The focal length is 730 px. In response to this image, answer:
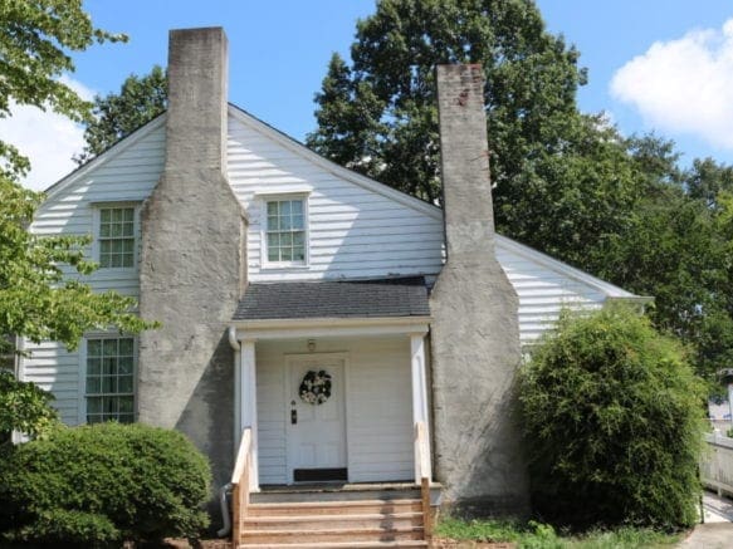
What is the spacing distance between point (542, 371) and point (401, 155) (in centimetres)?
1511

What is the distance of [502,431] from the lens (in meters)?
12.2

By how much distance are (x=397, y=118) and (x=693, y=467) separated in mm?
17949

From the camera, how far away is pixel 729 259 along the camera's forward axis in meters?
27.7

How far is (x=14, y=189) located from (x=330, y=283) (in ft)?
19.4

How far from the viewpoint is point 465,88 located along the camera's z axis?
1361cm

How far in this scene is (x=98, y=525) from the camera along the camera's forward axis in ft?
29.5

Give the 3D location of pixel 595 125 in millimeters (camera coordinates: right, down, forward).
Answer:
(10840, -7098, 34898)

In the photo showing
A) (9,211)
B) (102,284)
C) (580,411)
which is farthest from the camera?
(102,284)

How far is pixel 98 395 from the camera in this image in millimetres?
13522

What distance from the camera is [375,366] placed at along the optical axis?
517 inches

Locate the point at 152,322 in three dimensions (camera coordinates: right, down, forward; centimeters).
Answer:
(-369, 82, 1247)

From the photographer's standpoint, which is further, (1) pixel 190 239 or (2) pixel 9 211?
(1) pixel 190 239

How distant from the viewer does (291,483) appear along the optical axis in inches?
502

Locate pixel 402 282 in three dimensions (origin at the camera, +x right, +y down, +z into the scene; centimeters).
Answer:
(67, 14, 1349)

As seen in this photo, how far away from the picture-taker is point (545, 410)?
1153 centimetres

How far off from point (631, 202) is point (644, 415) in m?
15.2

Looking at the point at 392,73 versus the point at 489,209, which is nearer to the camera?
the point at 489,209

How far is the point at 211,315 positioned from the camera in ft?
41.7

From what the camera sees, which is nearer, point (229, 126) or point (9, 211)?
point (9, 211)

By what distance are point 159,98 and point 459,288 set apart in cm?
2475

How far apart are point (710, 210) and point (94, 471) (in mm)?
44302

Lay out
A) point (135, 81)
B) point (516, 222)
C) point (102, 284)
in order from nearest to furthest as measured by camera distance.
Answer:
1. point (102, 284)
2. point (516, 222)
3. point (135, 81)
